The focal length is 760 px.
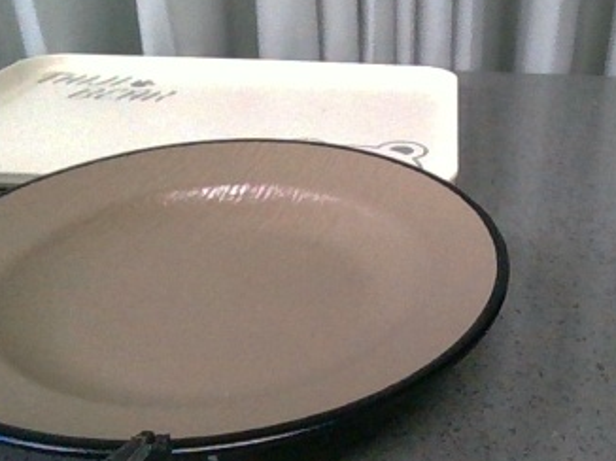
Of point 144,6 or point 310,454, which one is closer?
point 310,454

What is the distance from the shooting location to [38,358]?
0.279m

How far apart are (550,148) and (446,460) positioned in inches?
13.01

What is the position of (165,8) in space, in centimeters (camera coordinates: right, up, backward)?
(-12.8, 20.2, -72.5)

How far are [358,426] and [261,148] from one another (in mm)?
168

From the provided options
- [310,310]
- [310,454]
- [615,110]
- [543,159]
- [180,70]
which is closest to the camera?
[310,454]

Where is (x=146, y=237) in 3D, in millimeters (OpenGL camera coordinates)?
(-73, -4, -357)

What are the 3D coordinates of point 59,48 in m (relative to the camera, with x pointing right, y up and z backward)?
(-0.236, 0.173, -0.769)

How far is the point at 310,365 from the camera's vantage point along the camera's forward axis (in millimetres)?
281

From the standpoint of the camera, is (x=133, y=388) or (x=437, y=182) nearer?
(x=133, y=388)

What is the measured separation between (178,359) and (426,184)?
135 mm

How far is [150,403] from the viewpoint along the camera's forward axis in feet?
0.872

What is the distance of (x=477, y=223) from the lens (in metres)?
0.304

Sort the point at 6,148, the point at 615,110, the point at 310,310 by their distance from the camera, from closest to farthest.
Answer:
the point at 310,310, the point at 6,148, the point at 615,110

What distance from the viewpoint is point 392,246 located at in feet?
1.066

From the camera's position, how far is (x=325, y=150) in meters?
0.378

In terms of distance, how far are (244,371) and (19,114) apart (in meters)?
0.417

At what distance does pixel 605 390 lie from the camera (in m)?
0.278

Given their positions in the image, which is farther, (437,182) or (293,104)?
(293,104)

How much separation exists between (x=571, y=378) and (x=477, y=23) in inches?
18.97

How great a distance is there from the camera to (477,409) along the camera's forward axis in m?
0.273

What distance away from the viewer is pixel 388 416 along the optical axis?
27.1 cm

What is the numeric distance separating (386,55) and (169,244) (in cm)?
42.7
